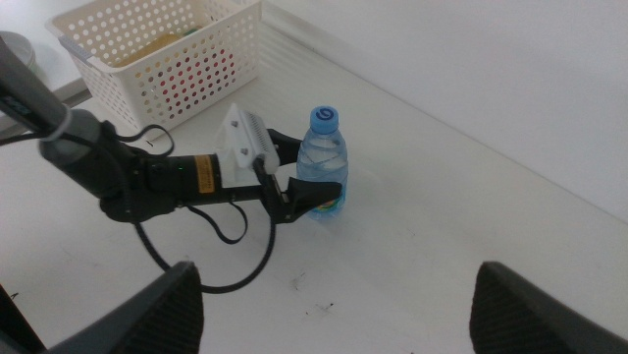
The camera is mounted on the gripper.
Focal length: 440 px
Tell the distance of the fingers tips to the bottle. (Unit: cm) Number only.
38.0

